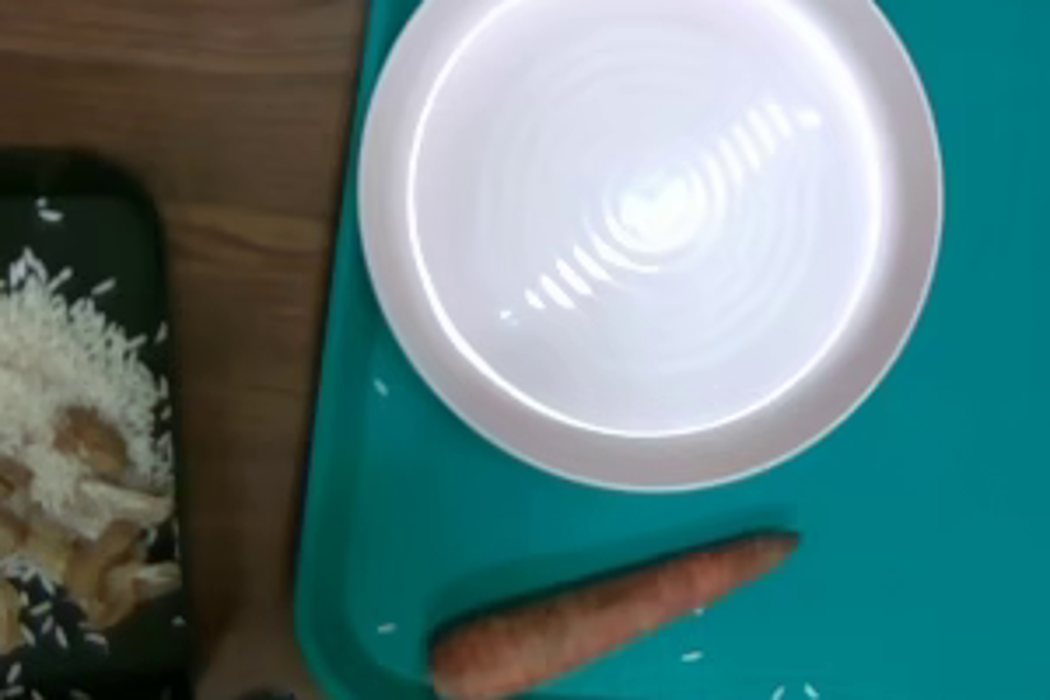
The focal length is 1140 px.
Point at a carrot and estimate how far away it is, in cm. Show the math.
Location: (523, 645)
Endpoints: (431, 677), (779, 561)
Span in the image = √((779 − 431)² + (677 − 561)²) = 367 px
Actual span ≈ 11.9 cm
Depth = focal length × actual span / span in the image = 1140 × 11.9 / 367 = 37.0 cm
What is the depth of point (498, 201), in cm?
36.3
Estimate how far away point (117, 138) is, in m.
0.35
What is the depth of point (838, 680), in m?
0.40
